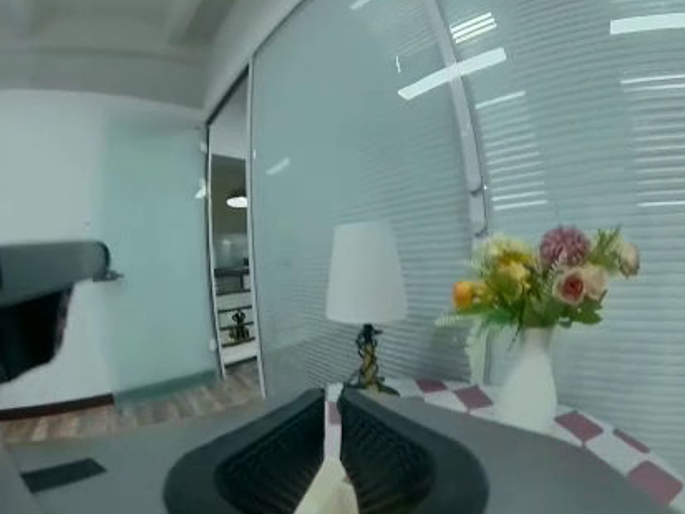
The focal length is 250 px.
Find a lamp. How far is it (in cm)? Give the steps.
Location: (367, 289)
Edges: (327, 308), (407, 308)
Span in the image = 407 - 327 = 80 px
Physical span ~ 14.2 cm
Depth = focal length * physical span / span in the image = 250 * 14.2 / 80 = 44.4 cm
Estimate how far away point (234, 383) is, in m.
2.098
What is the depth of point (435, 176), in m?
0.596
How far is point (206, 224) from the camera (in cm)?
205.9
